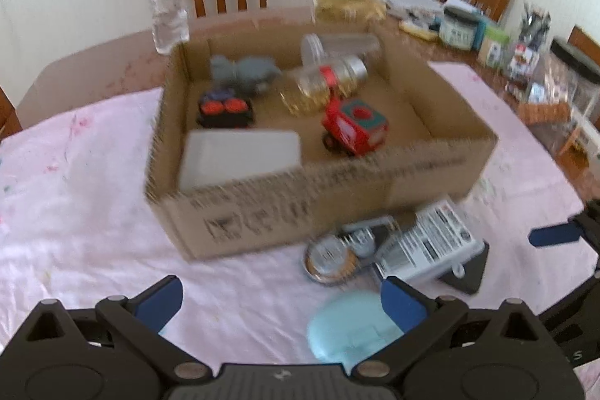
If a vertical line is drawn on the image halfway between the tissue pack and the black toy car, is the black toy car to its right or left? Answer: left
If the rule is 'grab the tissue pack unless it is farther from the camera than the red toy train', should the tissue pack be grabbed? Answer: no
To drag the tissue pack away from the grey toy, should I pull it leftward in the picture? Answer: no
